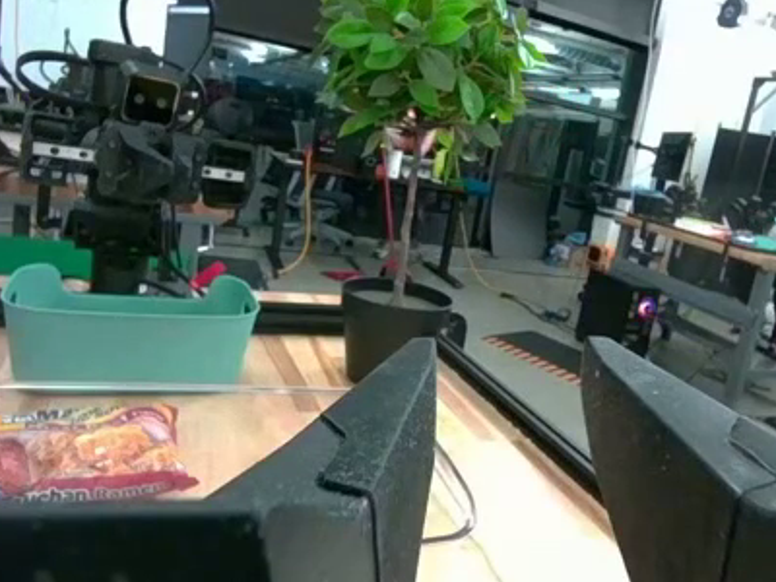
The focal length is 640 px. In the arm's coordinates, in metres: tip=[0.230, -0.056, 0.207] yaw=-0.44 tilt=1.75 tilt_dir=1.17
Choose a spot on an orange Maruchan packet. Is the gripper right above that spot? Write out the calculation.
Orange Maruchan packet: pixel (61, 454)
Where the gripper would land: below the image
Error right in the image ≈ -0.220 m
Error up in the image ≈ 0.250 m
Image right, in the arm's axes = (cos(yaw), sin(yaw)) = (cos(-0.44), sin(-0.44)) = (0.905, -0.426)
Image up, in the arm's axes = (-sin(yaw), cos(yaw)) = (0.426, 0.905)
Move = error right × image right + error up × image up = -0.220 × (0.905, -0.426) + 0.250 × (0.426, 0.905) = (-0.093, 0.320) m
Target = tip + move = (0.230, -0.056) + (-0.093, 0.320) = (0.137, 0.264) m
Length of the move = √((-0.093)² + 0.320²) = 0.333 m
Lined up (within 0.02 m)? 0.333 ≥ 0.02, so no
